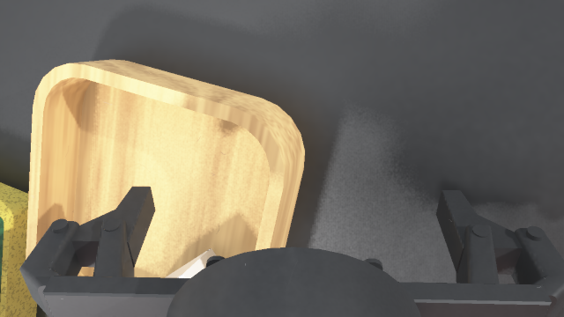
range to pixel (467, 123) from gripper tips:
6 cm
tool tip to the tray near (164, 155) along axis:
3 cm
pixel (306, 98) forward separation from the gripper tips along the tool axis:
3 cm
pixel (132, 35) along-axis distance ahead of gripper:
5 cm
